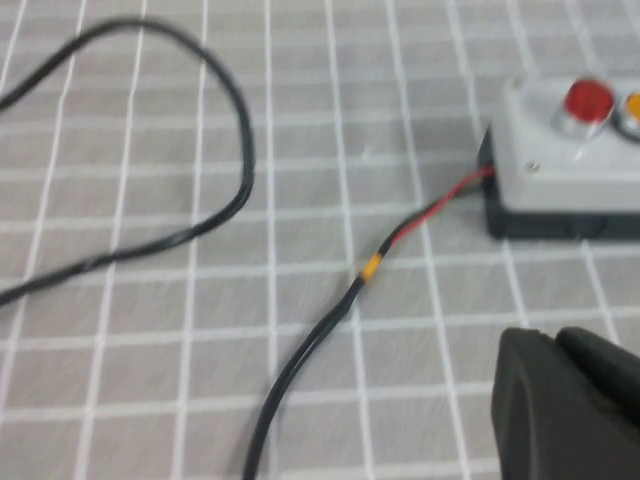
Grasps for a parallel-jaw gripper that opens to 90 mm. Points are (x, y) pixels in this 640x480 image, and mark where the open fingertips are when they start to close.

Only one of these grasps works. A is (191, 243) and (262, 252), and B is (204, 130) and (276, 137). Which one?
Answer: B

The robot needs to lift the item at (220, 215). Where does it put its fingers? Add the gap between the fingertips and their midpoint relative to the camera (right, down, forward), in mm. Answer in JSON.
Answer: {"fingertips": [[197, 131], [289, 145]], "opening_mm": 56, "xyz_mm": [-46, -63, 359]}

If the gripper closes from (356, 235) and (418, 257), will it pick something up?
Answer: Yes

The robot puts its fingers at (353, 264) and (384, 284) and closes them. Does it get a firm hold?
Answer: Yes

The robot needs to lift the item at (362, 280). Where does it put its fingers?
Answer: [[343, 269], [383, 294]]

